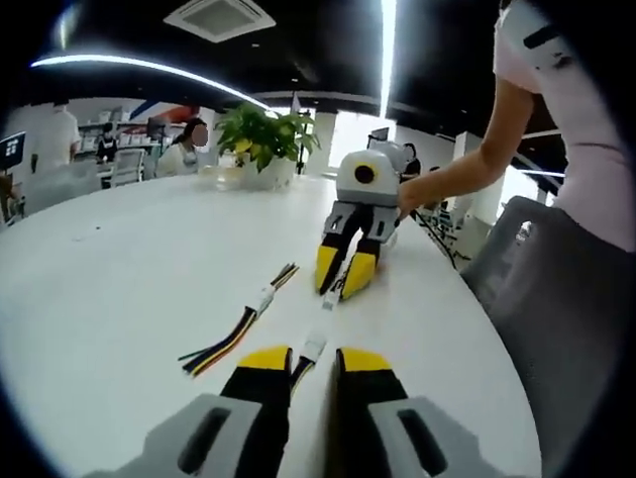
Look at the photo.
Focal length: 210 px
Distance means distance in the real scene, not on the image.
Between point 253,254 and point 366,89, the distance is 4.70 metres.
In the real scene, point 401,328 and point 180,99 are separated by 6.16 metres, point to point.
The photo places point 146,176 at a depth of 1.97 metres.
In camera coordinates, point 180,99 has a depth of 3.66 metres.
